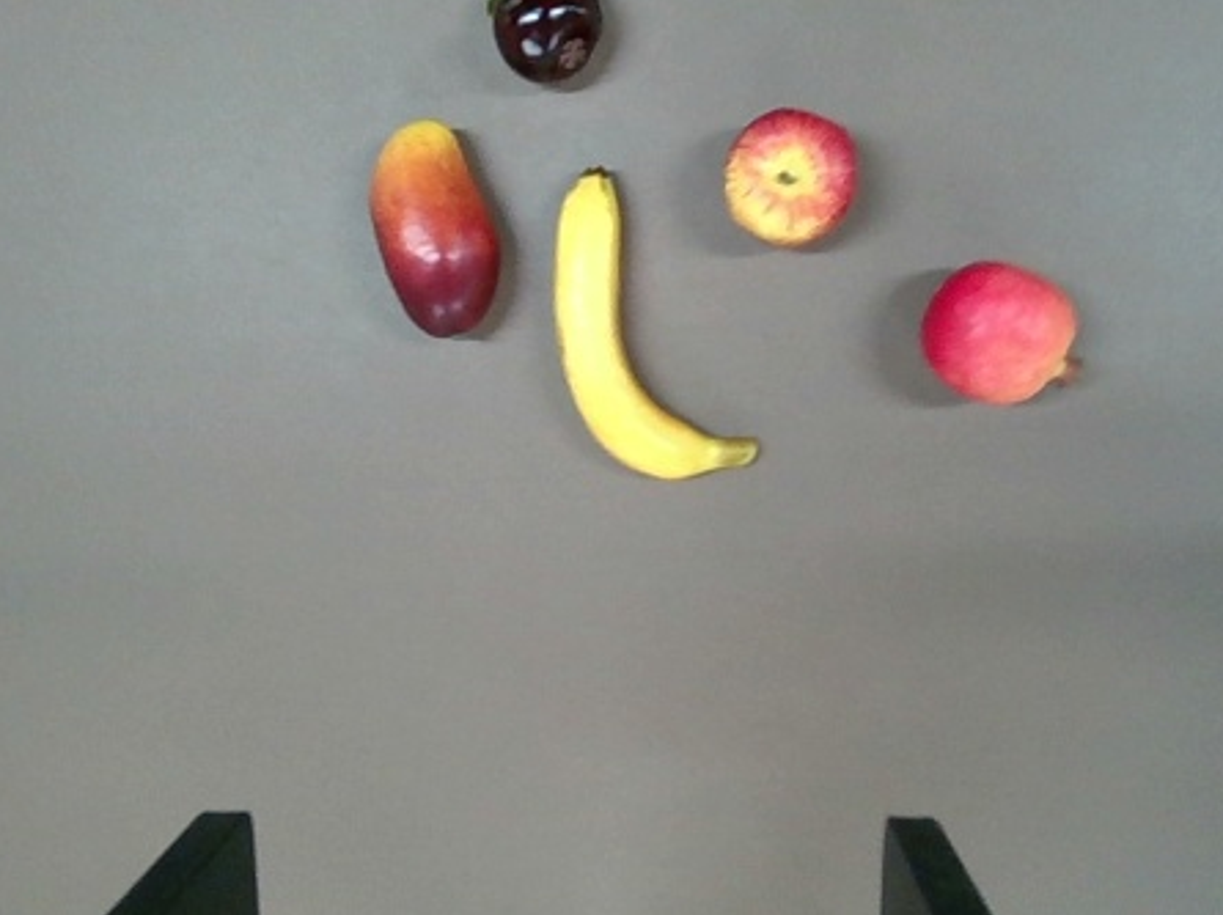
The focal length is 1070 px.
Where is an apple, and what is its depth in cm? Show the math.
Position in the image: (795, 157)
Edges: (790, 108), (790, 245)
Apparent size = 245 - 108 = 137 px
True size ~ 7.1 cm
Distance from the camera = focal length * true size / apparent size = 1070 * 7.1 / 137 = 55.5 cm
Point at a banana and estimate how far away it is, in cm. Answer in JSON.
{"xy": [630, 424], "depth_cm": 61.7}
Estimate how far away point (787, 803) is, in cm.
68.3
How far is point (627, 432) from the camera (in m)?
0.618
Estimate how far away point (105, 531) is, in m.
0.707
